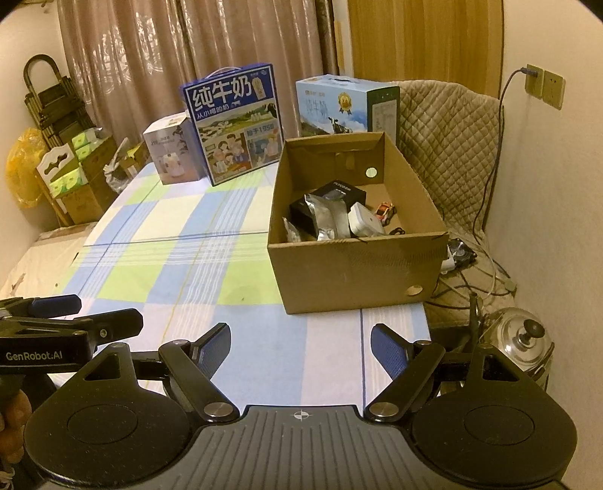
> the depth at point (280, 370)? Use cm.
approximately 34.7 cm
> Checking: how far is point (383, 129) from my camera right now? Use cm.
approximately 63.1 cm
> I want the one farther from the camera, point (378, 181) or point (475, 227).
point (475, 227)
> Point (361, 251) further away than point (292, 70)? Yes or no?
no
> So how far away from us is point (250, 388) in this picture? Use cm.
approximately 33.2 cm
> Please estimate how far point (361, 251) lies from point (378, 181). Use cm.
approximately 36.2 cm
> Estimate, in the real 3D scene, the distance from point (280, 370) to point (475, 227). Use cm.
approximately 93.0 cm
